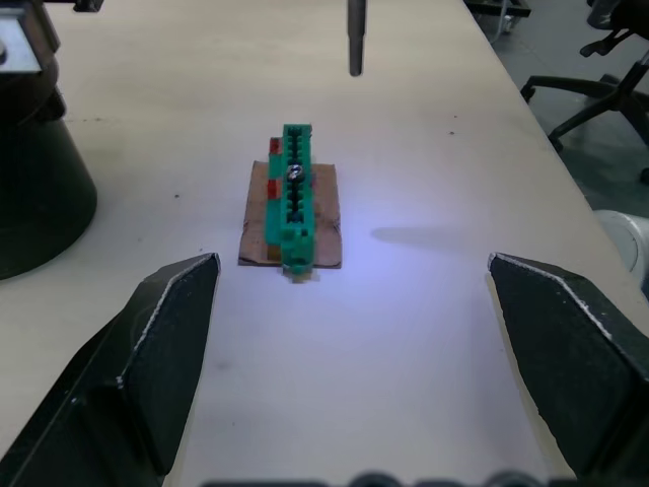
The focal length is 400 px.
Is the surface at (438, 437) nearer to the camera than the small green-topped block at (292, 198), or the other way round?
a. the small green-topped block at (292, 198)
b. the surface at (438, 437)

b.

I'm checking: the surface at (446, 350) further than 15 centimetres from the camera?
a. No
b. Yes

a.

